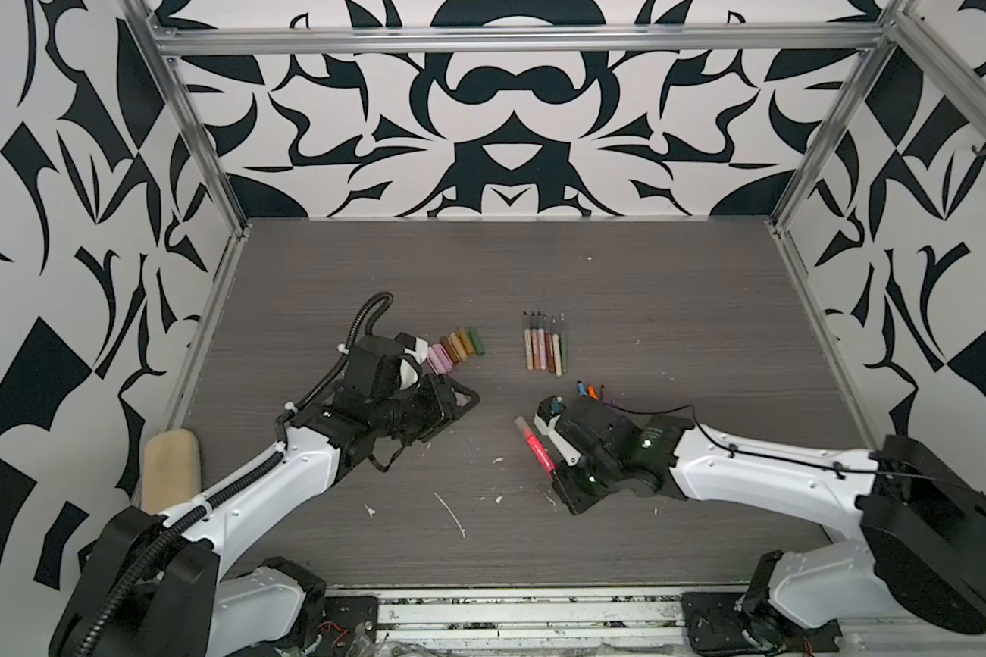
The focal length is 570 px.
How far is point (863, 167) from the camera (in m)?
1.026
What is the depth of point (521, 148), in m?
1.147
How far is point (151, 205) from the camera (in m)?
0.969
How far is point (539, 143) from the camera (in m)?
1.139
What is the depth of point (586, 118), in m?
1.088
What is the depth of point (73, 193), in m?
0.794
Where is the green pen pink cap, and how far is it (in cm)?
(564, 346), 102.4 cm
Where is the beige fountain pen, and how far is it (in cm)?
(527, 339), 103.6 cm
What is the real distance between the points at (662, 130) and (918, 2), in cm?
42.0
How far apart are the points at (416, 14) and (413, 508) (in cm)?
77.9
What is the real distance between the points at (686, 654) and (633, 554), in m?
0.129
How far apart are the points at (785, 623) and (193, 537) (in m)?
0.620
